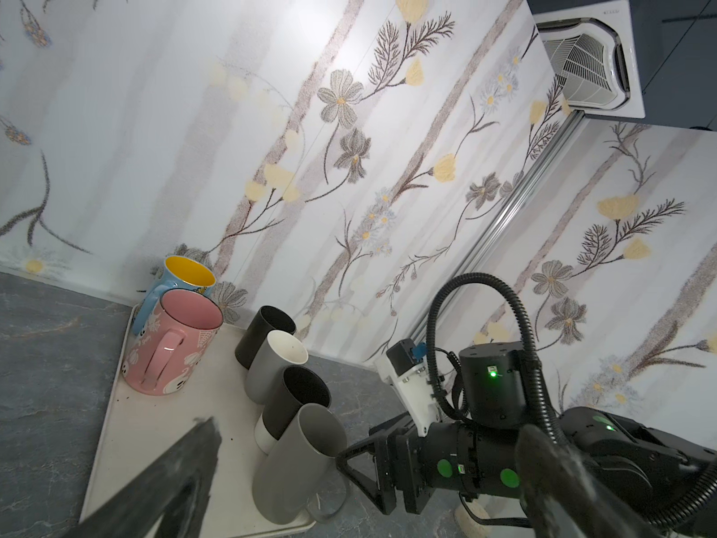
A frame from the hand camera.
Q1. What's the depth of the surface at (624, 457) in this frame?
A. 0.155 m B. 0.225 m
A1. B

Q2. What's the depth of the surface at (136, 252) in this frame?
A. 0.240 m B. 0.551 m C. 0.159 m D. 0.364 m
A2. B

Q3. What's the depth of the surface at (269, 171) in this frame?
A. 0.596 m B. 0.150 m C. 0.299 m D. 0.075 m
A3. A

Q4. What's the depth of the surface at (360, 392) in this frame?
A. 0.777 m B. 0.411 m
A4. A

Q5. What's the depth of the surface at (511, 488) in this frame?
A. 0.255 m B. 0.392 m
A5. A

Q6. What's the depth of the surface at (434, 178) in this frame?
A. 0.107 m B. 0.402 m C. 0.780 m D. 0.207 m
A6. C

